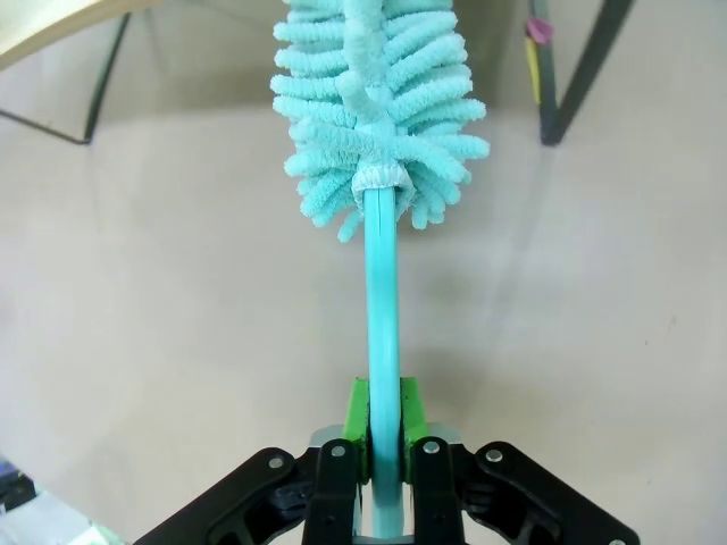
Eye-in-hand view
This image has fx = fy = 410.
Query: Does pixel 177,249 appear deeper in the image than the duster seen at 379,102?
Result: Yes
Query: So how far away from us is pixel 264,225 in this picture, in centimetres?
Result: About 28.5 cm
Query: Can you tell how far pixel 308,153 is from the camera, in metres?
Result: About 0.126 m
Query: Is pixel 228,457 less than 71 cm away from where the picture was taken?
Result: Yes
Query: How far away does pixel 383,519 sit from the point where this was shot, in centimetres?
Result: About 10.8 cm
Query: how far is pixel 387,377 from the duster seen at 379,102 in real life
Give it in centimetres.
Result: About 8.3 cm
